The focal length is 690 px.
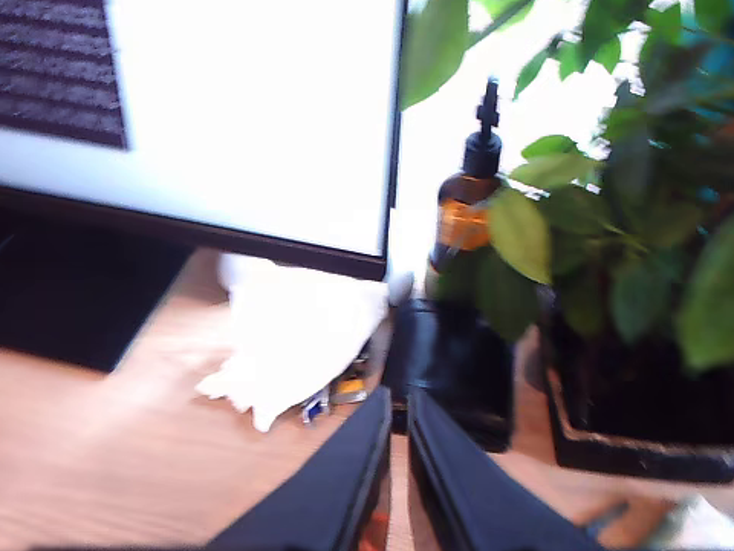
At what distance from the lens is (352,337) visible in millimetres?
479

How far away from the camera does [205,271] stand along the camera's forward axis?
585 mm

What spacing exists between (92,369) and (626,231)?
1.217 feet

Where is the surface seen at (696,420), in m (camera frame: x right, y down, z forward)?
(0.215, 0.095, 0.453)

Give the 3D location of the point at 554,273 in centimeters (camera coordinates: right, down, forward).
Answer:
(9.9, -0.1, 36.6)

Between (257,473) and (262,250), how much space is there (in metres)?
0.142

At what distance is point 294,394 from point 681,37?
1.102ft

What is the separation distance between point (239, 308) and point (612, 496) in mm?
279

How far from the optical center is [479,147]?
0.464 meters

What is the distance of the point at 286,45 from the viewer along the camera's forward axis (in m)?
0.348

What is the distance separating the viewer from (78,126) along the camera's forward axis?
40.8 centimetres

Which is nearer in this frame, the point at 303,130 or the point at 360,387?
the point at 303,130

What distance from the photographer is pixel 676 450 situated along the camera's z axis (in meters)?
0.423

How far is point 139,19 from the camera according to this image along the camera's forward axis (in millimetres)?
359

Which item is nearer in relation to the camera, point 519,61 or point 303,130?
point 303,130

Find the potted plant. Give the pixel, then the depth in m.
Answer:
(653, 198), 0.320 m

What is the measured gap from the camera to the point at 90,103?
1.301 feet

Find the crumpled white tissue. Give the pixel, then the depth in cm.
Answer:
(294,335), 48.0 cm

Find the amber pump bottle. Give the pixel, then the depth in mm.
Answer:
(468,205), 481 mm

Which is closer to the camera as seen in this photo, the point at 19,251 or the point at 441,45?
the point at 441,45
